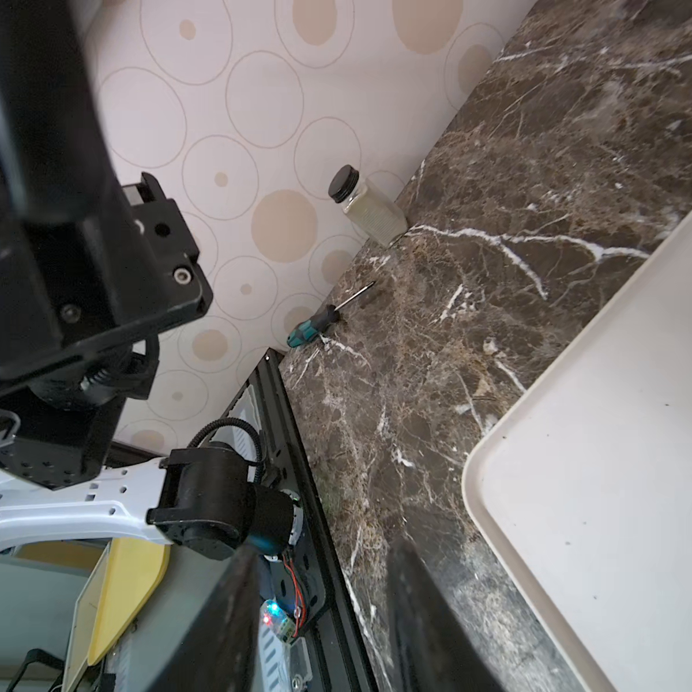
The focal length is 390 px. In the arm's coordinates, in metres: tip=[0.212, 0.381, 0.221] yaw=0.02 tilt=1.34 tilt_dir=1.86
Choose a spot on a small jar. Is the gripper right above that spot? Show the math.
Small jar: pixel (363, 207)
Going straight down, the gripper lands at: (622, 644)
Offset right in the picture ≈ -0.067 m
Offset up in the picture ≈ 0.409 m
Picture right, in the arm's axes = (cos(yaw), sin(yaw)) = (cos(0.02), sin(0.02)) = (1.000, 0.020)
Picture up, in the arm's axes = (-sin(yaw), cos(yaw)) = (-0.020, 1.000)
Move = offset right · picture right + offset up · picture up = -0.067 · (1.000, 0.020) + 0.409 · (-0.020, 1.000) = (-0.075, 0.408) m
New position = tip + move = (0.212, 0.381) + (-0.075, 0.408) = (0.137, 0.789) m
Length of the move = √((-0.075)² + 0.408²) = 0.415 m
Lined up (within 0.02 m)? 0.415 ≥ 0.02, so no
